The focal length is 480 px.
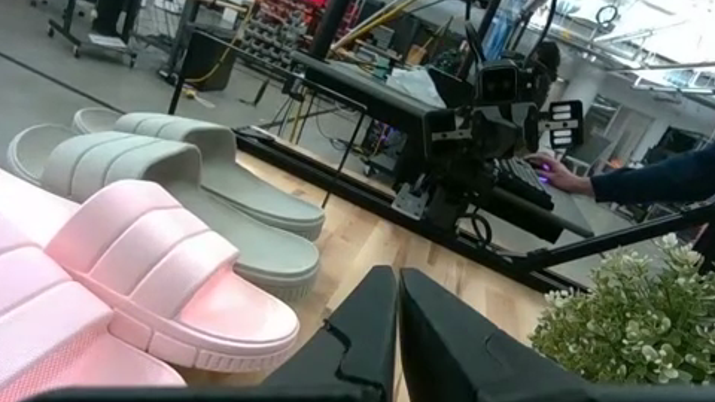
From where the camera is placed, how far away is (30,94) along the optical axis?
2.22 metres

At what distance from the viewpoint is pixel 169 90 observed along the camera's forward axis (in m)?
2.98

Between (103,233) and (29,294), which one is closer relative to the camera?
(29,294)

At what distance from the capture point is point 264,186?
0.44m

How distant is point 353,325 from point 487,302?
1.528ft

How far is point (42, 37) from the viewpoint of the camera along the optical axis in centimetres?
287.2

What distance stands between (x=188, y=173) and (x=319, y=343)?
0.36m

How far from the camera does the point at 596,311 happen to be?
0.31m

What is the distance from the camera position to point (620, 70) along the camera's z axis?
3.96m

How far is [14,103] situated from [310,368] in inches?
101.06

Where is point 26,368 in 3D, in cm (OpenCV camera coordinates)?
(-11.4, 5.8, 16.3)

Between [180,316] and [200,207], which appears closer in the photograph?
[180,316]

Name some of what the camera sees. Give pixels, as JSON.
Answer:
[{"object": "person", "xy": [706, 154]}]

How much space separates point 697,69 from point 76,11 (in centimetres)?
501.1

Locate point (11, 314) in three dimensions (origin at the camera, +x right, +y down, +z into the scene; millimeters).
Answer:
(-127, 42, 173)

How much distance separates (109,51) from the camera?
3.10m

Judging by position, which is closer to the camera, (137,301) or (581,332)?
(137,301)

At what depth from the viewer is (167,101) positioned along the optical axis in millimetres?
2816
